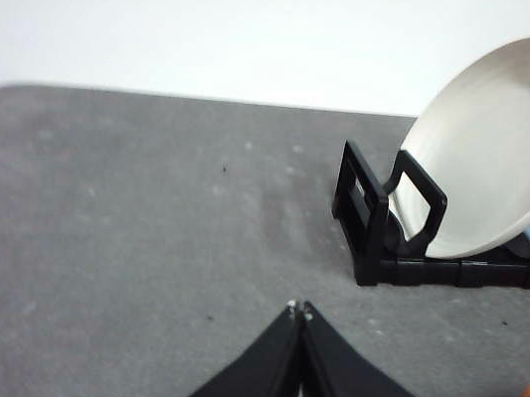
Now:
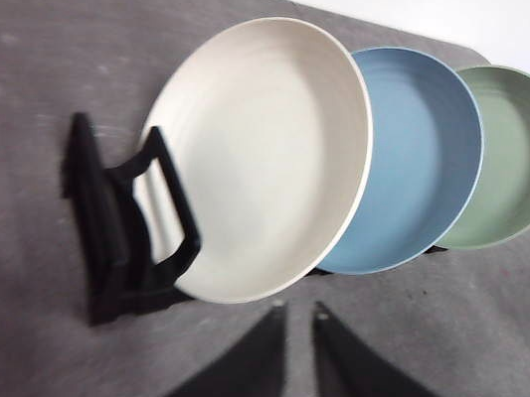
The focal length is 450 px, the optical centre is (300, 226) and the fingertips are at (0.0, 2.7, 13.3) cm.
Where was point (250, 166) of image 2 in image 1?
[486, 165]
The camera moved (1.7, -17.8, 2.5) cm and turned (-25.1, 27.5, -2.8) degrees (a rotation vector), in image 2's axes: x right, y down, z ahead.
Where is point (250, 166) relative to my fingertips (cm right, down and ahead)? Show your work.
Same point in image 1: (486, 165)
Lens distortion: small
With the camera's turn undone = (486, 165) rotated by (25.1, -27.5, 2.8) degrees = (276, -47)
Parallax in y = -47 - 166 = -213 px
Pixels from centre = -47 - 226 = -273 px
Depth = (focal length * move down - pixels from centre * move ahead) / parallax = (450 * (-17.8) - (-273) * 2.5) / (-213) = (-8010 - (-682.5)) / (-213) = -7327.5 / (-213) = 34.4 cm
Right of the camera = (x - centre x) * depth / focal length = (250 - 300) * 34.4 / 450 = -3.8 cm
Down from the camera = (y - centre y) * depth / focal length = (166 - 226) * 34.4 / 450 = -4.6 cm
Offset = (right, down, depth) - fingertips = (-3.8, -4.6, 34.4) - (0.0, 2.7, 13.3) = (-3.8, -7.3, 21.1) cm
Between the fingers? no
